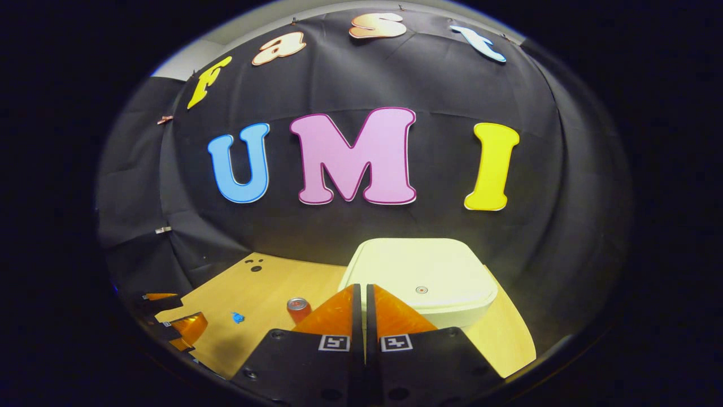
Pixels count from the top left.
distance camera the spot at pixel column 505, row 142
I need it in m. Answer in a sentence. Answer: In camera coordinates, the spot at pixel column 505, row 142 has a depth of 0.356 metres.
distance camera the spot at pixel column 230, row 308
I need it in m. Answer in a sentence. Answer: In camera coordinates, the spot at pixel column 230, row 308 has a depth of 0.413 metres.
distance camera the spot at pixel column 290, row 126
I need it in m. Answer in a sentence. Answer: In camera coordinates, the spot at pixel column 290, row 126 has a depth of 0.454 metres.
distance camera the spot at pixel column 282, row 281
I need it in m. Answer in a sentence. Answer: In camera coordinates, the spot at pixel column 282, row 281 has a depth of 0.607 metres.
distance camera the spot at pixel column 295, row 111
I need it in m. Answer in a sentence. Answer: In camera coordinates, the spot at pixel column 295, row 111 has a depth of 0.433 metres.
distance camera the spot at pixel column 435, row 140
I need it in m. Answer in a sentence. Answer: In camera coordinates, the spot at pixel column 435, row 140 has a depth of 0.413 metres.
